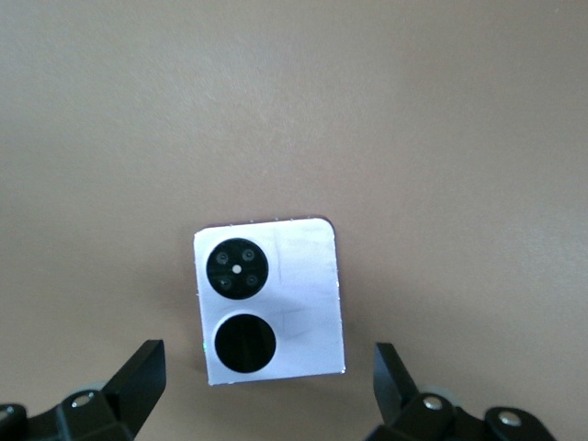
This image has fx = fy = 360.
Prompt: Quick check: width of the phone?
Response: 7.5 cm

